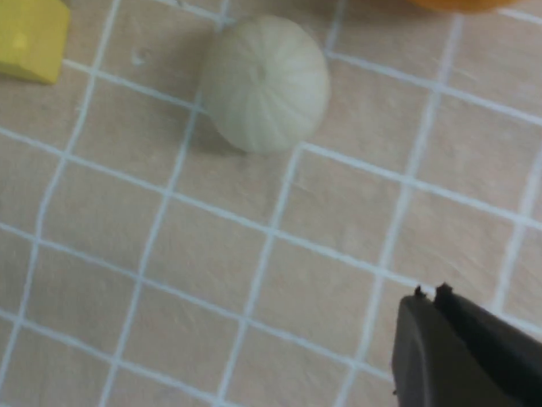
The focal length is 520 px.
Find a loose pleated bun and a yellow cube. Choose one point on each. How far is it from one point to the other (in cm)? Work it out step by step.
Loose pleated bun: pixel (265, 83), depth: about 18.4 cm
Yellow cube: pixel (10, 37), depth: about 20.1 cm
Difference across the image: about 9.9 cm
Depth difference = 20.1 - 18.4 = 1.7 cm
Straight-line distance = sqrt(difference across the image^2 + depth difference^2) = sqrt(9.9^2 + 1.7^2) = 10.0 cm
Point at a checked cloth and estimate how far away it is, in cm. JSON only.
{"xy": [104, 222], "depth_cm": 22.5}
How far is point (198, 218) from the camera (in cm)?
22.0
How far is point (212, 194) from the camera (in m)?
0.22
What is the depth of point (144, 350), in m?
0.22
